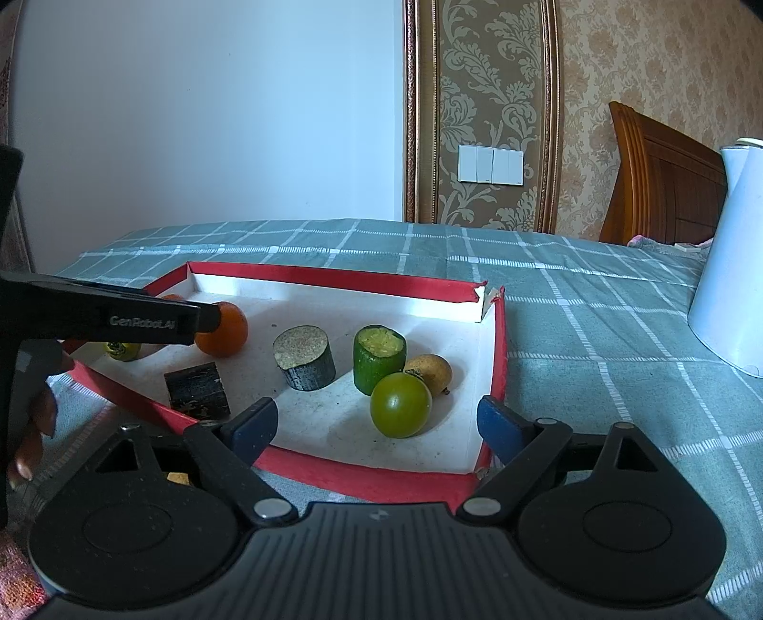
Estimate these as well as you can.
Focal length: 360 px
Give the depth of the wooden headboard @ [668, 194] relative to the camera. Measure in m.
0.796 metres
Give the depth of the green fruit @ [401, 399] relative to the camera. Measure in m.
0.179 metres
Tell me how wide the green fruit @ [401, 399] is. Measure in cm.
3.2 centimetres
